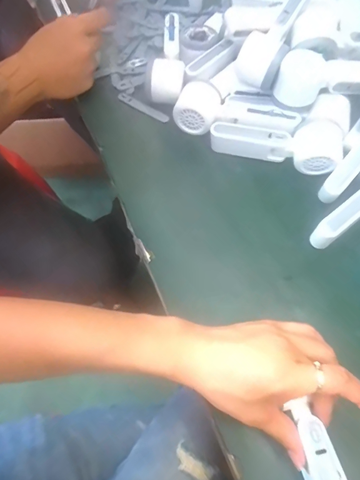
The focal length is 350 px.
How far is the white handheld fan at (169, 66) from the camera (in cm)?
53.0
